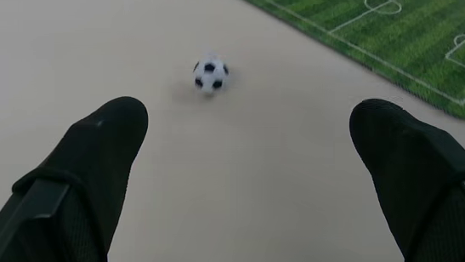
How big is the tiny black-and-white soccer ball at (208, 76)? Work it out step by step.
True span: about 2.1 cm
Opposite edges: (197, 88), (223, 62)
Apparent span = sqrt((223 - 197)^2 + (88 - 62)^2) = 37 px
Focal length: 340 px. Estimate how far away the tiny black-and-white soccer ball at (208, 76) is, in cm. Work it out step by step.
Distance = focal length * true span / apparent span = 340 * 2.1 / 37 = 19.3 cm
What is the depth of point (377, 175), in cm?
9.2
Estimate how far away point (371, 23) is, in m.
0.278
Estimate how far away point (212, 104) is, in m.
0.200
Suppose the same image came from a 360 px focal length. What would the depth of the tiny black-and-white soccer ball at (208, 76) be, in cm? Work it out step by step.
Distance = focal length * true span / apparent span = 360 * 2.1 / 37 = 20.4 cm
